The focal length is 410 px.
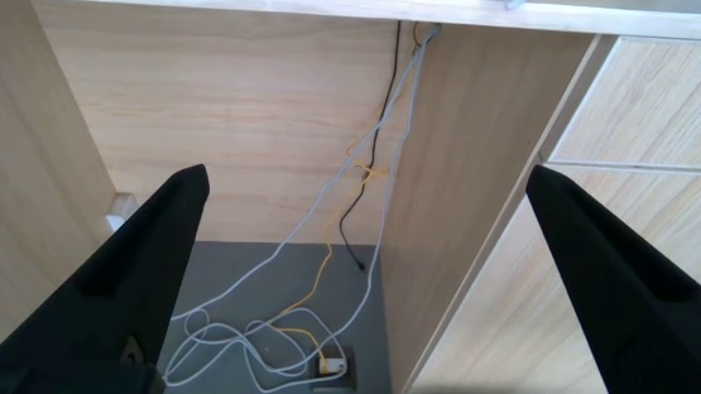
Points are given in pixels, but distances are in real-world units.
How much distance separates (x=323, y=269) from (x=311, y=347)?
0.220 metres

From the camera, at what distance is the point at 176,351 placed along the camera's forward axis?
1.035 meters

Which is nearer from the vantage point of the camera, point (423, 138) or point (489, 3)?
point (489, 3)

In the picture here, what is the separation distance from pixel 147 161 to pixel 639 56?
98.8cm

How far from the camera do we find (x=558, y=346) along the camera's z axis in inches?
27.72

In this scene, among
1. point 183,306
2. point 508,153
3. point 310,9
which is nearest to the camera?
point 310,9

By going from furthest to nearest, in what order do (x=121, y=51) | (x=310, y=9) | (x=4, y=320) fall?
1. (x=121, y=51)
2. (x=4, y=320)
3. (x=310, y=9)

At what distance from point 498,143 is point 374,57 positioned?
41.3 centimetres

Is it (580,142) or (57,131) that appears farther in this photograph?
(57,131)

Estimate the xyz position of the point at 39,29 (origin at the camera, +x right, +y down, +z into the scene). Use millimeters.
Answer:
(-574, -309, 765)

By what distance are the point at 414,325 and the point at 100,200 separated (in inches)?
30.54

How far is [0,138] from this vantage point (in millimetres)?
685

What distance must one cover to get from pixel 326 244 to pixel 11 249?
2.442ft

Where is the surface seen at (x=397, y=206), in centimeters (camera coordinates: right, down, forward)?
(11.3, 2.5, 102.6)

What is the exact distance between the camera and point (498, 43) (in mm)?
508

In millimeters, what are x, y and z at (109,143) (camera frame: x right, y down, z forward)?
(-560, -124, 967)

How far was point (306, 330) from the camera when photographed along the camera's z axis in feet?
3.574

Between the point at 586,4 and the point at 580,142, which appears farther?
the point at 580,142

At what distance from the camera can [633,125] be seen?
36.6 centimetres

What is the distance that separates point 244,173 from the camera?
1.048 metres

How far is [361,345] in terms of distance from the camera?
1.083m

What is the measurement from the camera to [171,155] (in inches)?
39.40

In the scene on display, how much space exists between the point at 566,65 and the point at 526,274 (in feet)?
0.900
